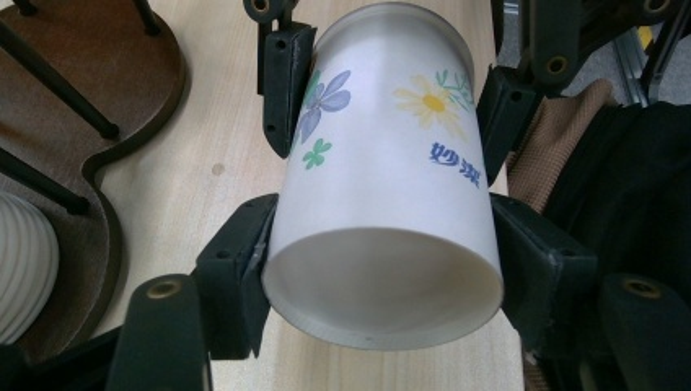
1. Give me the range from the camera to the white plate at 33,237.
130 millimetres
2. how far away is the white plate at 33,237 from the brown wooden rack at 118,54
102 millimetres
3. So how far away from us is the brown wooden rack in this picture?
182 millimetres
